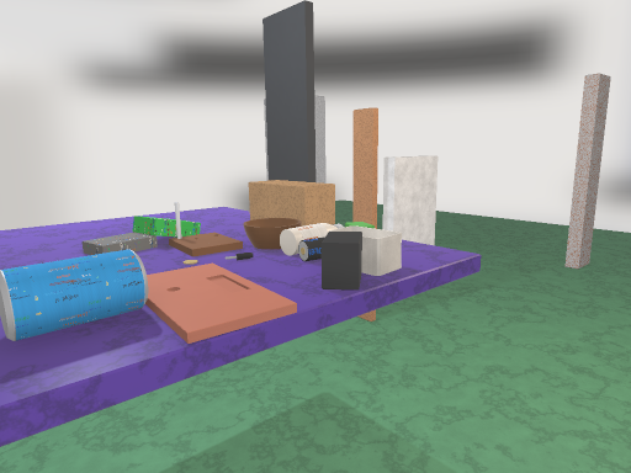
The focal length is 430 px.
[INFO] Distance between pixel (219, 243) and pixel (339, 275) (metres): 0.294m
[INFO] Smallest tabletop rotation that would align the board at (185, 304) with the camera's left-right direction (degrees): 53 deg
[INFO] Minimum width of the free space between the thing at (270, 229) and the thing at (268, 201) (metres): 0.027m
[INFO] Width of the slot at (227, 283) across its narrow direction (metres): 0.024m
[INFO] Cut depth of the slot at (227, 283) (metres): 0.004m
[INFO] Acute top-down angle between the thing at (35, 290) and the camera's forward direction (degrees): 48 deg
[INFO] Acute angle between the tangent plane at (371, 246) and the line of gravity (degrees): 0 deg
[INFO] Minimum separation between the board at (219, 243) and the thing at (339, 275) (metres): 0.214m
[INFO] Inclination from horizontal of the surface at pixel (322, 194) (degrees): 90 deg
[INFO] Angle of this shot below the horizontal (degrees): 11 deg
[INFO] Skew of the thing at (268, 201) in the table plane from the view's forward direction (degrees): 41 deg
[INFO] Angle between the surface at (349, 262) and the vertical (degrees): 0 deg
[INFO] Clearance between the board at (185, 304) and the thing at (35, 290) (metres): 0.005m
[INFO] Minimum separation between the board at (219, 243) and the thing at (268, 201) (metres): 0.123m
